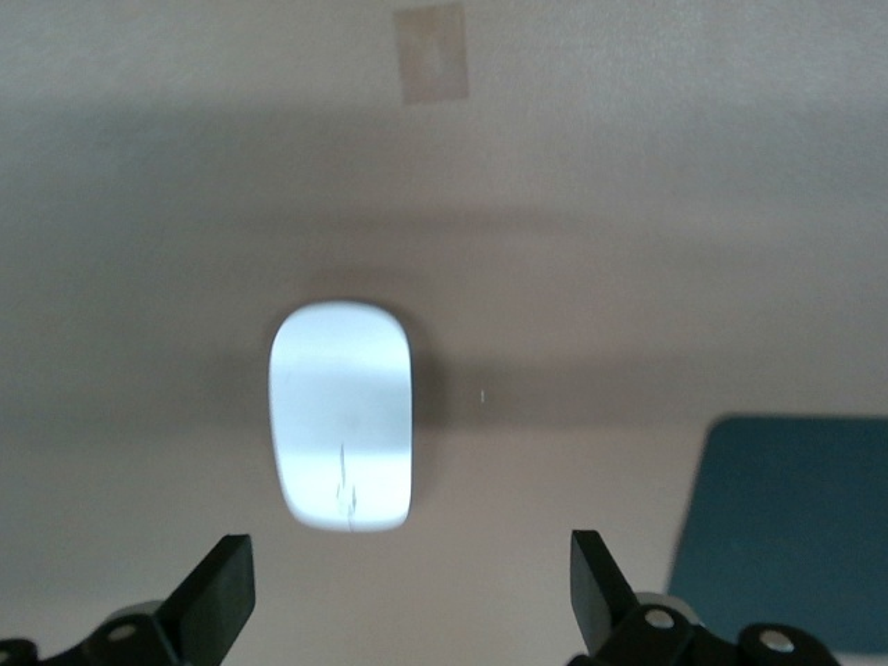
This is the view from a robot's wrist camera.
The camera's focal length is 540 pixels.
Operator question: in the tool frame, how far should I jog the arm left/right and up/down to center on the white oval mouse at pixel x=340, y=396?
left 3.4 cm, up 3.3 cm
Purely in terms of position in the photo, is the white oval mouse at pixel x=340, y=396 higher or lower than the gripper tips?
higher
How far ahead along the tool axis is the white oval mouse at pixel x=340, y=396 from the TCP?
~6.1 cm
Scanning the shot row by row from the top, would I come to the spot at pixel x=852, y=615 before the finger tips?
no
